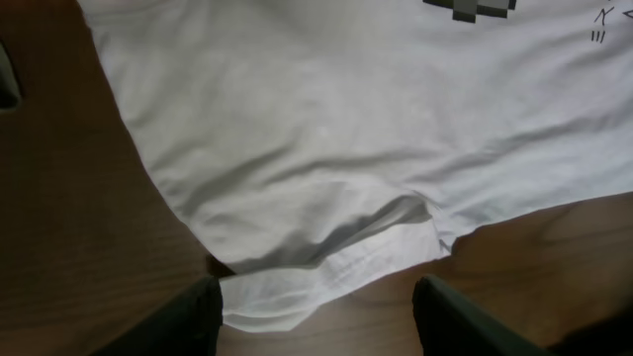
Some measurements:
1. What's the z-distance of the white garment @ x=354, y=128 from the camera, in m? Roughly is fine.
approx. 0.22 m
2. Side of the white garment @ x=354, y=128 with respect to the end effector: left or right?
right
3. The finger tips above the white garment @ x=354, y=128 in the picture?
no
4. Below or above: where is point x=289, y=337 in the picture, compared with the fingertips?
below
